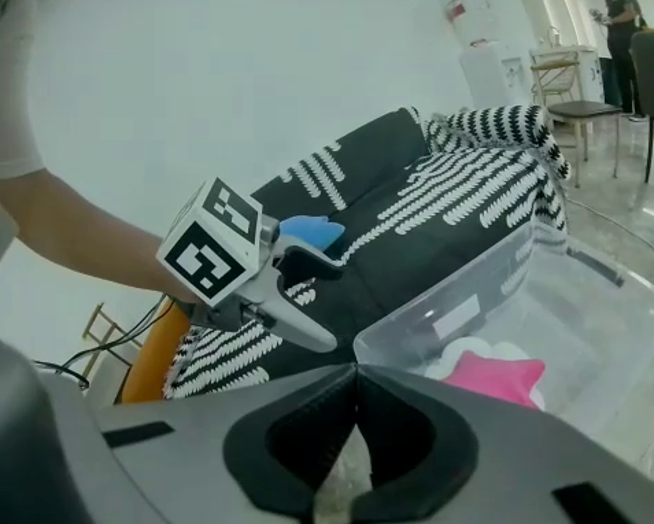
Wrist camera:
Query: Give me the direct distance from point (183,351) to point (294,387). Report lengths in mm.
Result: My estimate is 908 mm.
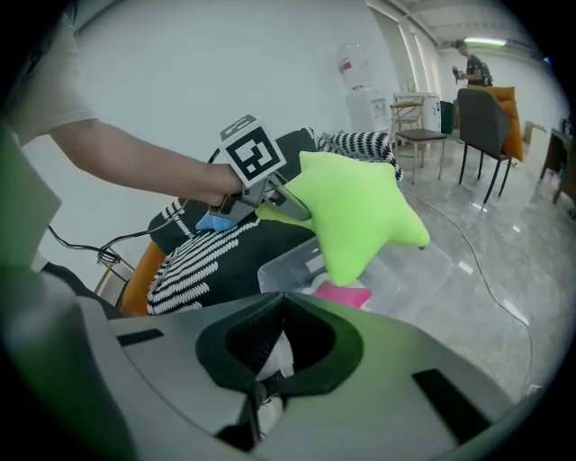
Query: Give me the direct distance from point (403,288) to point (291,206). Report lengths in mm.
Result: My estimate is 713 mm.
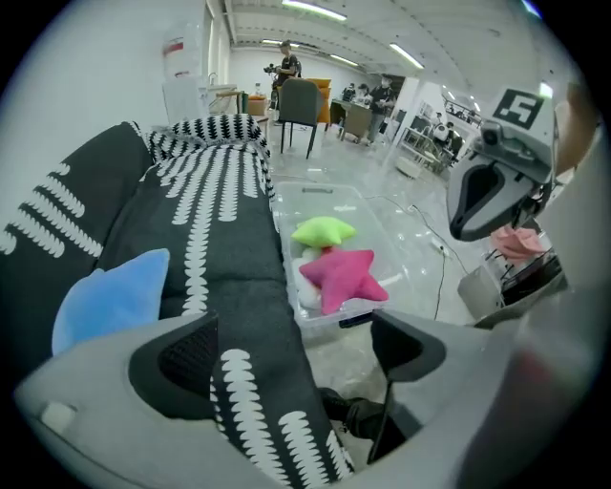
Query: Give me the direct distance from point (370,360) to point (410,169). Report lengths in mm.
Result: My estimate is 2625 mm.
